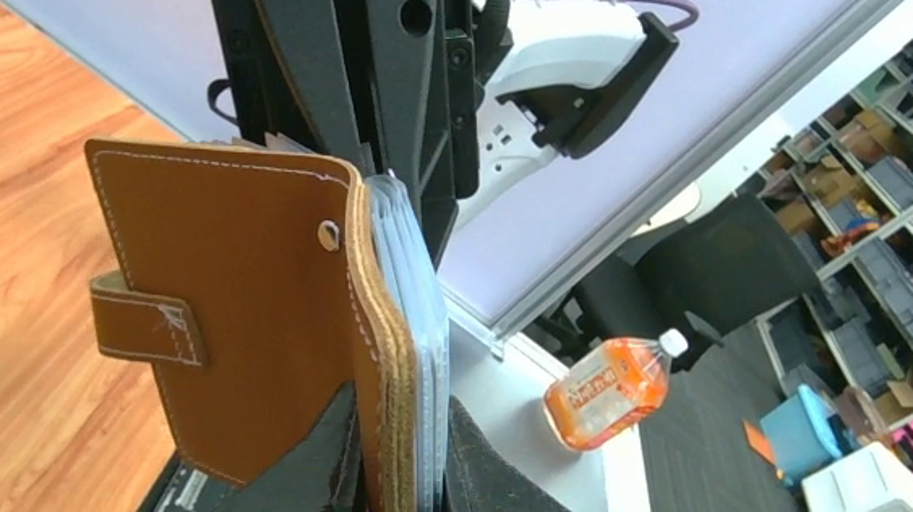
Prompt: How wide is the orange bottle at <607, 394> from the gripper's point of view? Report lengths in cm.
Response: Approx. 10.2 centimetres.

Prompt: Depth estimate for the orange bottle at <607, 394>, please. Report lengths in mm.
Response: Approx. 881 millimetres.

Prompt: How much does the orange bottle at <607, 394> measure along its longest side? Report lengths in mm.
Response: Approx. 203 millimetres.

